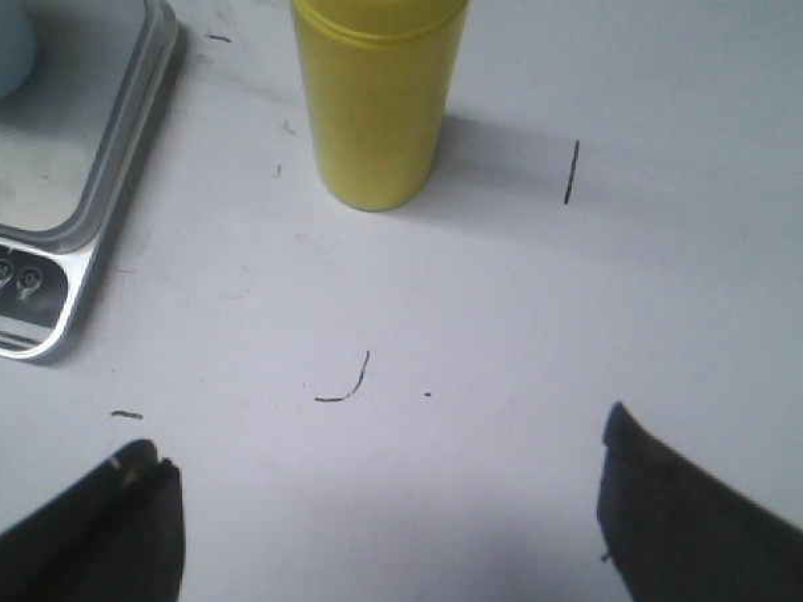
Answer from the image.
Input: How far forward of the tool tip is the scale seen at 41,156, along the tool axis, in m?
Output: 0.216 m
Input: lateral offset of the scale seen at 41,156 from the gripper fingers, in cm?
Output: 16.1 cm left
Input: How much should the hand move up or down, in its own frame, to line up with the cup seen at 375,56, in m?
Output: 0.071 m up
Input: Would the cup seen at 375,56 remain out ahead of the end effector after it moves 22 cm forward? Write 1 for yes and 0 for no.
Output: 0
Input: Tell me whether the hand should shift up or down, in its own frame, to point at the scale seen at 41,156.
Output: up
